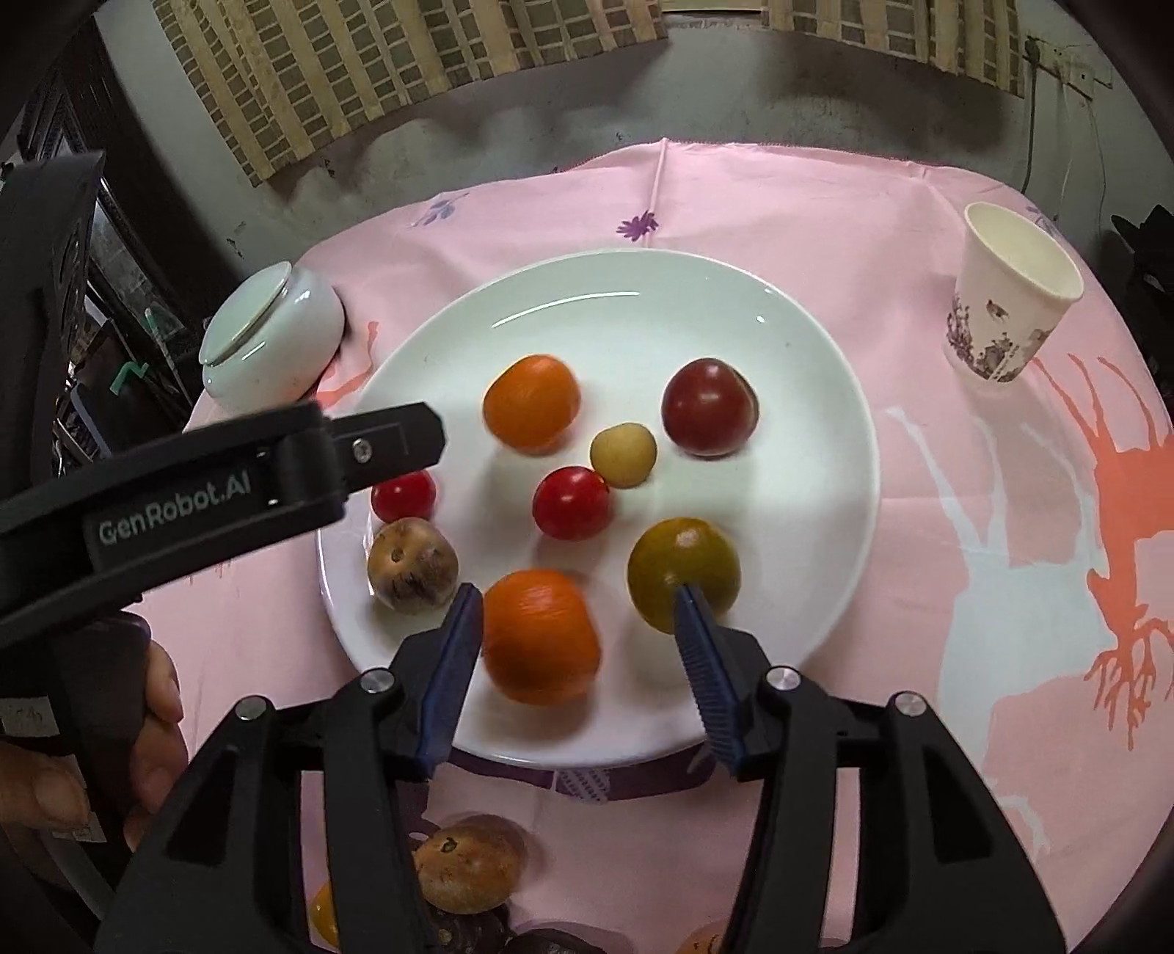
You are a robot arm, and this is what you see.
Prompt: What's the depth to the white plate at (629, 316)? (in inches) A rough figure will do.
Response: 9 inches

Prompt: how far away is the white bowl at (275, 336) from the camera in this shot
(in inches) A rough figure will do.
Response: 10 inches

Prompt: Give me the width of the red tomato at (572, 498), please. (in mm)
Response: 30 millimetres

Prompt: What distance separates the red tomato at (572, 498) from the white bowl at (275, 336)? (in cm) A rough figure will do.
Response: 26 centimetres

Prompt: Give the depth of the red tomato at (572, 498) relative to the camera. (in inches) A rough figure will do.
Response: 7 inches

